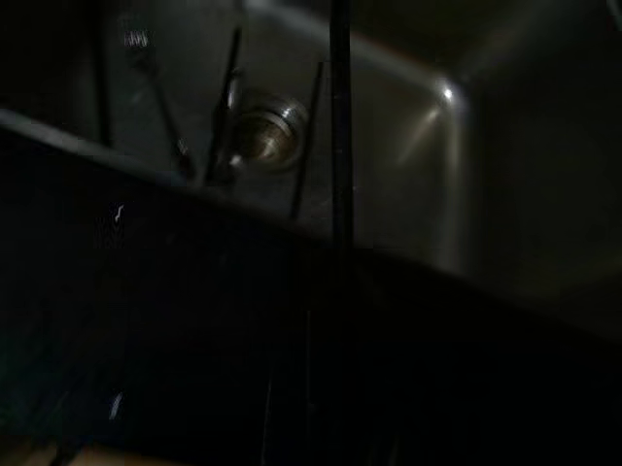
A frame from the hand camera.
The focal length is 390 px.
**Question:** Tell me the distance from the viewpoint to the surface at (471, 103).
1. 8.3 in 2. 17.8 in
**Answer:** 2. 17.8 in

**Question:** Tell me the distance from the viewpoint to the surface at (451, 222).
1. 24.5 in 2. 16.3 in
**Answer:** 2. 16.3 in

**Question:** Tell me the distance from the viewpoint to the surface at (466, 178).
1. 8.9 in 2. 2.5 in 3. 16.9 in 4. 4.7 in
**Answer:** 3. 16.9 in

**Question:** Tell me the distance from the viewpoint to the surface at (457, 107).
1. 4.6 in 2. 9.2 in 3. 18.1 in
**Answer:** 3. 18.1 in

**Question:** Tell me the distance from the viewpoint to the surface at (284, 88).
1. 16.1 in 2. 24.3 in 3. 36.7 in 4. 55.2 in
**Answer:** 1. 16.1 in

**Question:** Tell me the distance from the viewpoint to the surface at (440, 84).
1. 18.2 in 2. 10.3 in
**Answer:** 1. 18.2 in

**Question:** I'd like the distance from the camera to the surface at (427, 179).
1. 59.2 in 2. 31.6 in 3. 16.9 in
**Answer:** 3. 16.9 in

